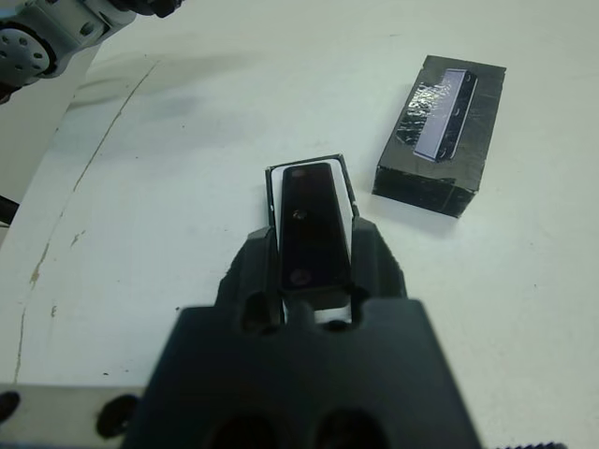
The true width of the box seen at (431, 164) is 2.1 inches.
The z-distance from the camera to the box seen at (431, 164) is 6.1 inches.
